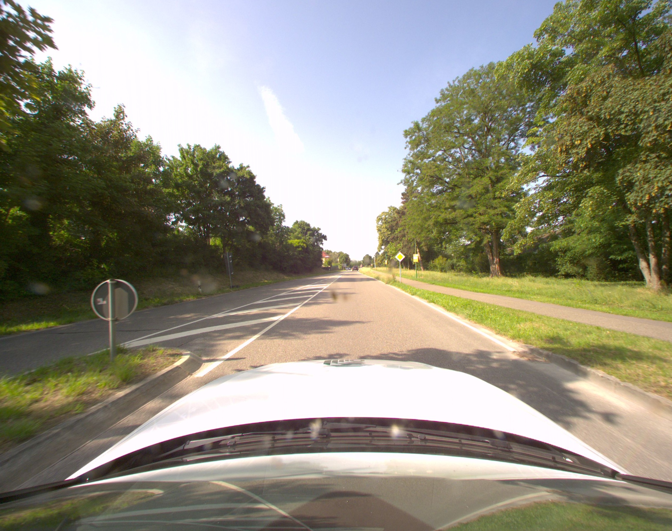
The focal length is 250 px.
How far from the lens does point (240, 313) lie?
868 cm

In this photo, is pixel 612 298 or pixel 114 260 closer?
pixel 612 298

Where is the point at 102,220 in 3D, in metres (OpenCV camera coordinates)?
(-12.00, -2.15, 12.67)

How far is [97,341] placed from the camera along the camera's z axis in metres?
5.70

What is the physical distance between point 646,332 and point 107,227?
19.9m

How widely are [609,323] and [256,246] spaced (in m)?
32.9

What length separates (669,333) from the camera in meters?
5.32

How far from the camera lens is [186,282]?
19.6 m

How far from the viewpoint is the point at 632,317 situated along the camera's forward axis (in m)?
7.07

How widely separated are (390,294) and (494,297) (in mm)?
4941

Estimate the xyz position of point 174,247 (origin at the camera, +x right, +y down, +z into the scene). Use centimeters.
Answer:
(-1389, -133, 2099)

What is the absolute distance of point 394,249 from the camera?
59.6m

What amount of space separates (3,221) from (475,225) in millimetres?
25962

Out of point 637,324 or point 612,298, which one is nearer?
point 637,324

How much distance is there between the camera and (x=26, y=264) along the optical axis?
10.6 m

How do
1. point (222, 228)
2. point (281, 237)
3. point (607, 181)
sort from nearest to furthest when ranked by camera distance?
1. point (607, 181)
2. point (222, 228)
3. point (281, 237)

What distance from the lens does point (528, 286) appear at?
13125 millimetres

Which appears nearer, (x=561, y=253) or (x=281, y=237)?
(x=561, y=253)

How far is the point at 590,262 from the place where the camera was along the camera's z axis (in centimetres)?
1794

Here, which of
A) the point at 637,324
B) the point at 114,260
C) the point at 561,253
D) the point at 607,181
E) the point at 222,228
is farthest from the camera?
the point at 222,228

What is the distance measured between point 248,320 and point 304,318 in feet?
5.31

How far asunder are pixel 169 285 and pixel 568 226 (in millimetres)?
29483

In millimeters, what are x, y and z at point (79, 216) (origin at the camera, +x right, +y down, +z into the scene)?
(-11676, -2117, 11262)
